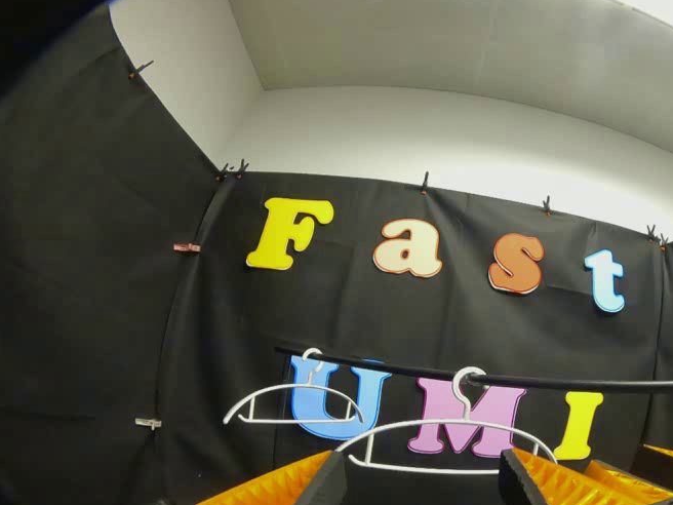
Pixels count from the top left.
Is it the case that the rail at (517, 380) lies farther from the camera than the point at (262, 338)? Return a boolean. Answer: false
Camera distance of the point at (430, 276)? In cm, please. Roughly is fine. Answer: about 104cm
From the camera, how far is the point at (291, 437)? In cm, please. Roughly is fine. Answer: about 89cm
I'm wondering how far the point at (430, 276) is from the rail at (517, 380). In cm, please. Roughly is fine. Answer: about 70cm
